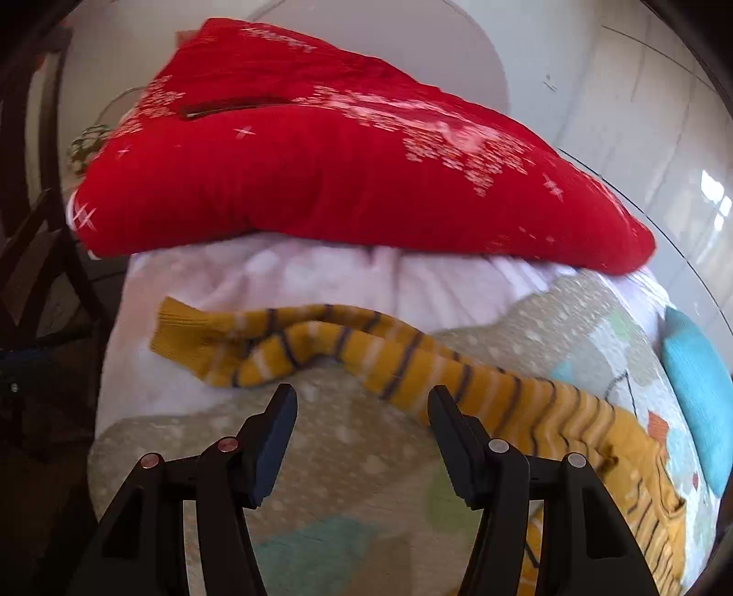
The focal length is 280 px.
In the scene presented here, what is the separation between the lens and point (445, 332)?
23.6 centimetres

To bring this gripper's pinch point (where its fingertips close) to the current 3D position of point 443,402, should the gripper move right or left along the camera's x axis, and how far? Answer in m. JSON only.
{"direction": "right", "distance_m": 0.029}

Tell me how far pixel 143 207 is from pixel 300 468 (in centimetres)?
24.9

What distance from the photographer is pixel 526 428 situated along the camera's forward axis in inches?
6.30

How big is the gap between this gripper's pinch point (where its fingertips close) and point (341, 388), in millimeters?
56

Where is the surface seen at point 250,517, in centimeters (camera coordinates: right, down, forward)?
(-5.8, 10.7, 11.3)

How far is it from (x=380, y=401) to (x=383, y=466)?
45 mm

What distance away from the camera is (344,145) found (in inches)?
8.74

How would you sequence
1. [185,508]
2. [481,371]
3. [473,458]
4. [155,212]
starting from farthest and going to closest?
[155,212] → [481,371] → [185,508] → [473,458]

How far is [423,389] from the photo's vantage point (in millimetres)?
161

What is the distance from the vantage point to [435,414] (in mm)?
99

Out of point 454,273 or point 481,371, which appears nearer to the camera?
point 481,371

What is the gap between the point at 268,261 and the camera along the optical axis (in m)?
0.263

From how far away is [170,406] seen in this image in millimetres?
141

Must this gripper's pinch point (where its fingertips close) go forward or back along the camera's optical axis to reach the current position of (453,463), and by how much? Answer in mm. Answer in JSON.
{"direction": "back", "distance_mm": 54}

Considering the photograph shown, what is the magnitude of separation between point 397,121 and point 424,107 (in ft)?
0.673

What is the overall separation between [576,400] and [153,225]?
0.397 metres

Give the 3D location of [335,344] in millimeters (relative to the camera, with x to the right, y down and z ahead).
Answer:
(-16, 17, 171)

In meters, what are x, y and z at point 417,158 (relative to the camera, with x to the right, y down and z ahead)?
(0.055, -0.153, 0.241)

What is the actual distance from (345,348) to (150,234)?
0.716ft

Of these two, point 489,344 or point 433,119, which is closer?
point 489,344

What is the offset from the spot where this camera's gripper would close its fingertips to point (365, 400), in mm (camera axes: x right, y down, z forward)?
(2, 20, 51)

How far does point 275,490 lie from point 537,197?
39.2 centimetres

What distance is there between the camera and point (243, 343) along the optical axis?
0.565 feet

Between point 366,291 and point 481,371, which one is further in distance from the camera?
point 366,291

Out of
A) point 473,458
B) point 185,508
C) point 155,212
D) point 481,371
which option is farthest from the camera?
point 155,212

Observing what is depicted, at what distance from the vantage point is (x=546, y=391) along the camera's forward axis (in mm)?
162
